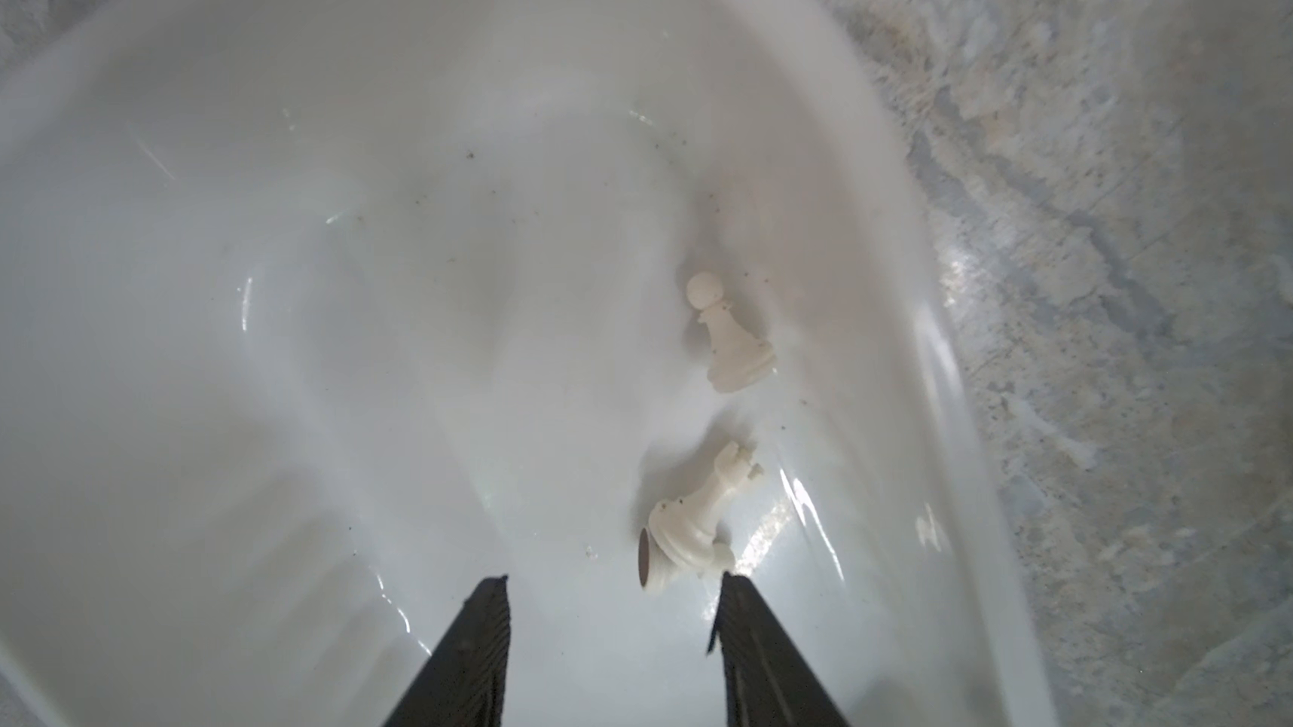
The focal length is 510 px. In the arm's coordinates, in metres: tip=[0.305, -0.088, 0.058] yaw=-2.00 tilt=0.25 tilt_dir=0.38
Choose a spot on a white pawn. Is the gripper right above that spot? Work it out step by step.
White pawn: at (741, 361)
Spot straight below the gripper: (636, 473)
Error right in the picture ≈ 0.024 m
Error up in the picture ≈ 0.034 m
Picture right, in the arm's axes = (cos(yaw), sin(yaw)) = (cos(-2.00), sin(-2.00)) = (-0.416, -0.909)
Picture up, in the arm's axes = (-sin(yaw), cos(yaw)) = (0.909, -0.416)
Move = error right × picture right + error up × picture up = 0.024 × (-0.416, -0.909) + 0.034 × (0.909, -0.416) = (0.021, -0.036) m
Target = tip + move = (0.305, -0.088) + (0.021, -0.036) = (0.326, -0.124) m
Distance to move = √(0.021² + (-0.036)²) = 0.042 m
Lined up (within 0.02 m)? 0.042 ≥ 0.02, so no
